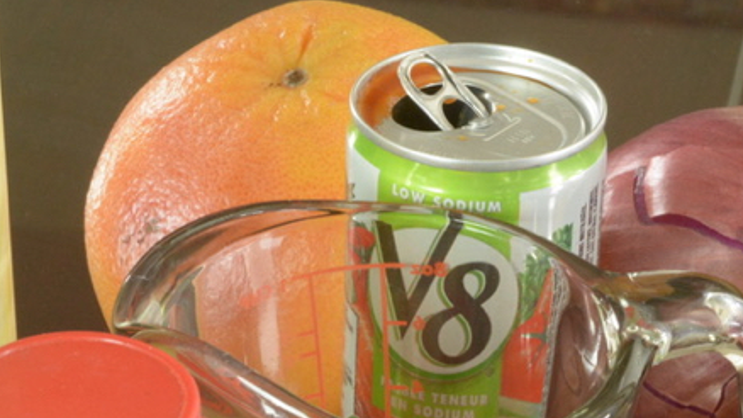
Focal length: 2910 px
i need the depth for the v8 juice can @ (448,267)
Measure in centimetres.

59.8 centimetres.

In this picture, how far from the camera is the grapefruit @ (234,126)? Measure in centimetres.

66.3 centimetres.

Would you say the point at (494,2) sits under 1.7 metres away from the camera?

Yes.

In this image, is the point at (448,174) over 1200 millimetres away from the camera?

No.

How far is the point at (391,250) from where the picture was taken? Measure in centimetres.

60.1 centimetres.

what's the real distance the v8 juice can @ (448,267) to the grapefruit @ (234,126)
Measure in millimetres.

88 millimetres.

